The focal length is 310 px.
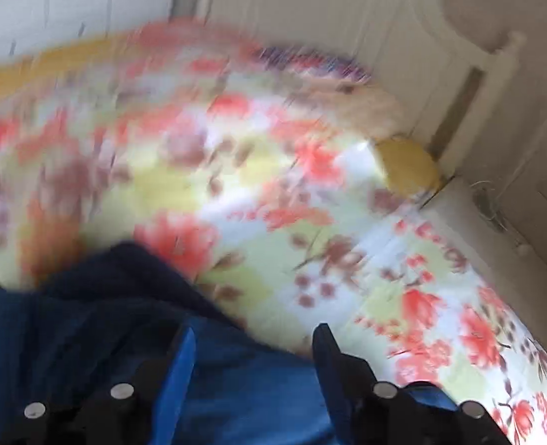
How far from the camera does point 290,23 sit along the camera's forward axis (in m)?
1.164

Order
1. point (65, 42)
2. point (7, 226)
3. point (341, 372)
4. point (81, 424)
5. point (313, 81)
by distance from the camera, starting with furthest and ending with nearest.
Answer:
1. point (65, 42)
2. point (313, 81)
3. point (7, 226)
4. point (341, 372)
5. point (81, 424)

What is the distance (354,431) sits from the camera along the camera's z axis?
6.7cm

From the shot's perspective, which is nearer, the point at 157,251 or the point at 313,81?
the point at 157,251

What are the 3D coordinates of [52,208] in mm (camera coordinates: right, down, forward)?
(-221, -20, 253)

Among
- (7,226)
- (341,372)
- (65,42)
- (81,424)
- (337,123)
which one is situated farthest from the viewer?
(65,42)

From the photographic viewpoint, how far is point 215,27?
1394 mm

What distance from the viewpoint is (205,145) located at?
0.352m

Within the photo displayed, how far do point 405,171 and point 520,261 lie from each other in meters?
0.463

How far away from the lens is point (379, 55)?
96.8 centimetres

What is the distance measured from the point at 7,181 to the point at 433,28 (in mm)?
1153

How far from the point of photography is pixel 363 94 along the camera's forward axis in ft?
3.005

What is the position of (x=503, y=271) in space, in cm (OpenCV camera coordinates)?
(63.2, 11.3, 66.4)

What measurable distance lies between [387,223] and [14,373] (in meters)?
0.399

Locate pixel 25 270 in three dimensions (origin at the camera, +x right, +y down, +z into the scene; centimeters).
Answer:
(-22.8, 3.8, 21.4)

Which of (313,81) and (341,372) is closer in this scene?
(341,372)

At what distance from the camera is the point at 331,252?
1.019 feet

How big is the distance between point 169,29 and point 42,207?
1.423m

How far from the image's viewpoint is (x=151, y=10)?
1596mm

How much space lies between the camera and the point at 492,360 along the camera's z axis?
0.865 ft

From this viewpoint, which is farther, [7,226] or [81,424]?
[7,226]

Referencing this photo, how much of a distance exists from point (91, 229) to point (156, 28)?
1487mm

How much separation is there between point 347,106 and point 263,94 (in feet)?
1.637
